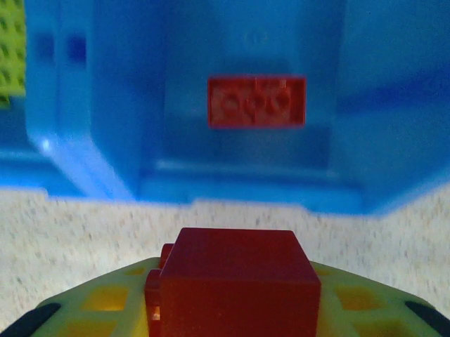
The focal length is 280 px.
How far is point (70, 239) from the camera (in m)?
0.214
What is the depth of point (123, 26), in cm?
11.8
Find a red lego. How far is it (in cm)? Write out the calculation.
Position in the image: (241, 102)
Edge pixels: (208, 102), (305, 102)
Span in pixels = 305 - 208 = 97 px
True span ~ 6.3 cm
Depth = focal length * true span / span in pixels = 280 * 6.3 / 97 = 18.2 cm
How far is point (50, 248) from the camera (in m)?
0.214
